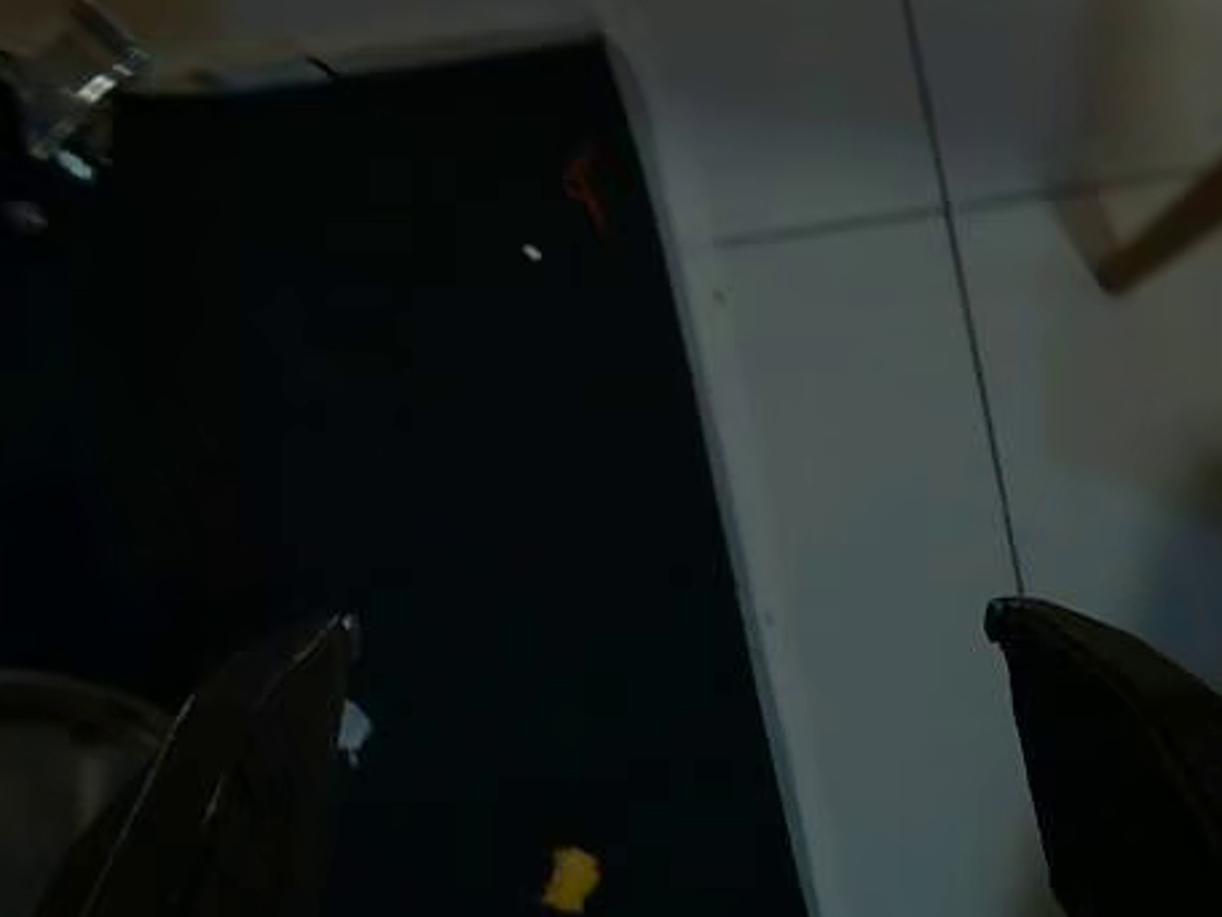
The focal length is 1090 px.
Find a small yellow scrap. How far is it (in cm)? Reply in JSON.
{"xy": [574, 875], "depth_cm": 61.8}
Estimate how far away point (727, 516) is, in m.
0.66
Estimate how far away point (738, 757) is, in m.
0.65
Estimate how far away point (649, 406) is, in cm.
64.2
